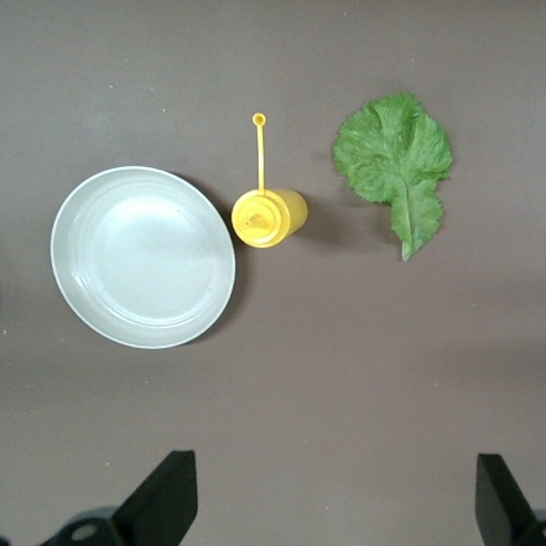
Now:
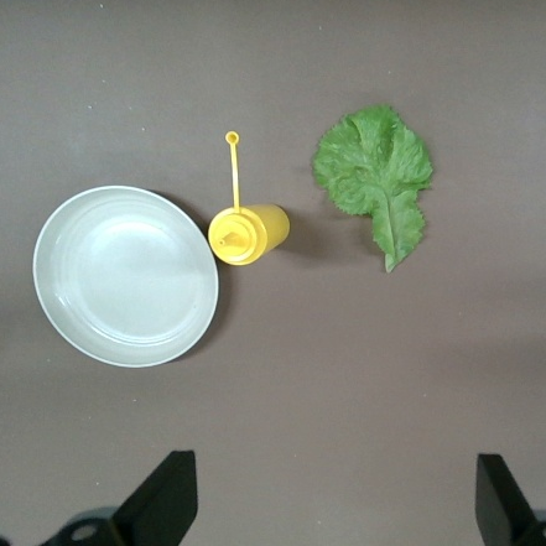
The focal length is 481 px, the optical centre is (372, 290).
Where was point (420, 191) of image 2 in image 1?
[439, 180]
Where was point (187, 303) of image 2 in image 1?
[203, 286]
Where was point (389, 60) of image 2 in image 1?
[412, 48]
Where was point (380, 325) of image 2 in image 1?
[394, 313]
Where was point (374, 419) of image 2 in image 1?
[385, 406]
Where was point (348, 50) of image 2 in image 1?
[372, 36]
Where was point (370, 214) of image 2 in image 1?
[389, 202]
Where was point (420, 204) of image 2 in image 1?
[438, 194]
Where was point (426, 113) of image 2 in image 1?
[448, 102]
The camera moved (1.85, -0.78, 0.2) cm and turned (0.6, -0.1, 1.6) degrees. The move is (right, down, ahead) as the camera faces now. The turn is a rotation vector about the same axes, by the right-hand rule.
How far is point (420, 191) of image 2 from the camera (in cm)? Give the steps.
Match in image 1: (439, 180)
Lens distortion: small
Without the rotation = (439, 180) rotated by (-0.6, 0.1, -1.6) degrees = (437, 183)
Parallax in x = 437 − 420 = 17 px
Pixels from centre = 437 − 372 = 65 px
Depth = (focal length × move right − pixels from centre × move ahead) / parallax = (481 × 1.85 − 65 × 0.2) / 17 = (889.85 − 13) / 17 = 876.85 / 17 = 51.6 cm
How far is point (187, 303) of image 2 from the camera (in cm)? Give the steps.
Match in image 1: (203, 286)
Lens distortion: small
Without the rotation = (203, 286) rotated by (-0.6, 0.1, -1.6) degrees = (204, 296)
Parallax in x = 204 − 187 = 17 px
Pixels from centre = 204 − 372 = -168 px
Depth = (focal length × move right − pixels from centre × move ahead) / parallax = (481 × 1.85 − (-168) × 0.2) / 17 = (889.85 − (-33.6)) / 17 = 923.45 / 17 = 54.3 cm
